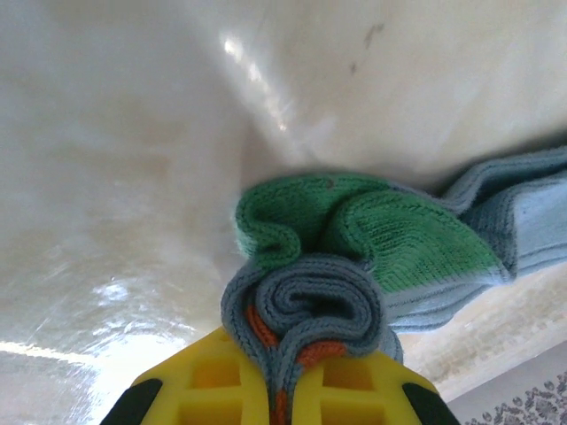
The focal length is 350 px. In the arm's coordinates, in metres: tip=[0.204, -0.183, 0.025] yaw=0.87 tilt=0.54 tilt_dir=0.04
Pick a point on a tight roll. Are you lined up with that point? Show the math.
Tight roll: pixel (306, 301)
Going straight down, the gripper lands at: (260, 293)
Gap right in the picture ≈ 0.005 m
Gap up in the picture ≈ 0.022 m (measured in the arm's xy plane; from this camera angle, the point appears below the landing spot)
Picture right, in the arm's axes = (cos(yaw), sin(yaw)) = (cos(0.87), sin(0.87)) = (0.645, 0.764)
Picture up, in the arm's axes = (-sin(yaw), cos(yaw)) = (-0.764, 0.645)
Move = gap right × picture right + gap up × picture up = 0.005 × (0.645, 0.764) + 0.022 × (-0.764, 0.645) = (-0.014, 0.018) m
Target = tip + move = (0.204, -0.183) + (-0.014, 0.018) = (0.190, -0.165) m
Distance to move = √((-0.014)² + 0.018²) = 0.023 m
Lined up (within 0.02 m)? 0.023 ≥ 0.02, so no
